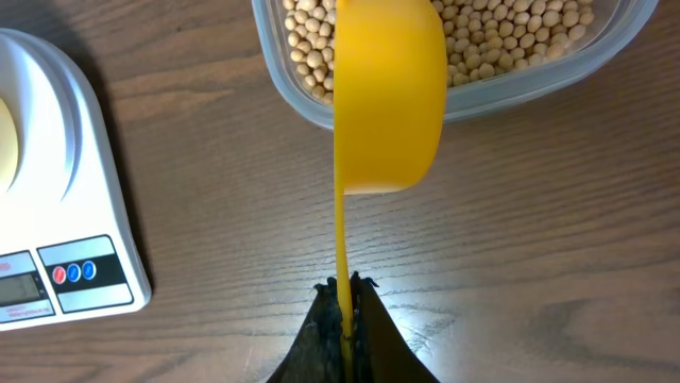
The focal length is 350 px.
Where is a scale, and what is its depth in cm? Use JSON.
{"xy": [71, 269], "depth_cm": 25.5}
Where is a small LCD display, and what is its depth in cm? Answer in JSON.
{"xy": [19, 292], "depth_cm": 26.8}
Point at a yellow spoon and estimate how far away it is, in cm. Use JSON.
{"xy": [390, 46], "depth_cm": 9.2}
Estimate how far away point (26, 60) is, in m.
0.22
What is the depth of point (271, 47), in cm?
15.6
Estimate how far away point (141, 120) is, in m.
0.25
